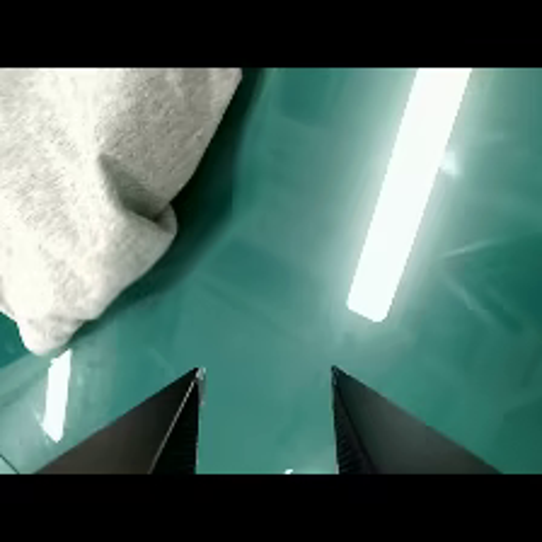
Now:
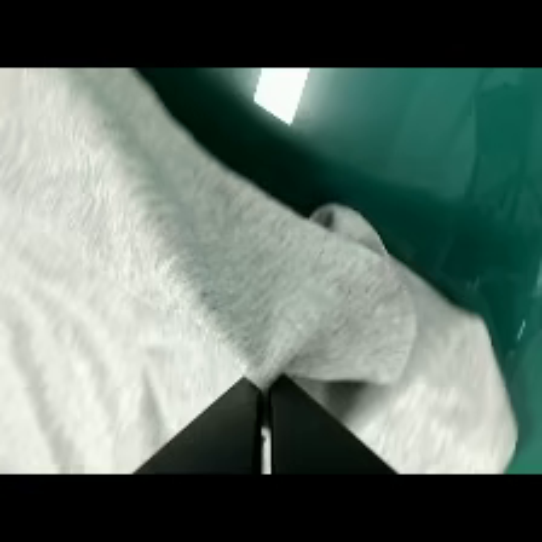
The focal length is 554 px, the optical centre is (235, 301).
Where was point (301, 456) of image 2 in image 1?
on the gripper
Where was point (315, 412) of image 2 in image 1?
on the gripper
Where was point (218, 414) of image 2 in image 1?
on the gripper
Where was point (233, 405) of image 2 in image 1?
on the gripper
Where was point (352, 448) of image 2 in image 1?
on the gripper
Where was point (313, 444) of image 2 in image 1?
on the gripper
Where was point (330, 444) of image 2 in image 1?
on the gripper
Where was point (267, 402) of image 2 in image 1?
on the gripper
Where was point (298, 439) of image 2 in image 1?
on the gripper
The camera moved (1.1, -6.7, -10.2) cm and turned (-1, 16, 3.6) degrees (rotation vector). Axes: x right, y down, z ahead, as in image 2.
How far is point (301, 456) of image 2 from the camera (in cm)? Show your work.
Same point in image 1: it moves with the camera, so can't triangulate
Depth by eye: about 11.0 cm
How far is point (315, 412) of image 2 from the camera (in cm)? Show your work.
Same point in image 1: it moves with the camera, so can't triangulate
Depth by eye: about 13.1 cm
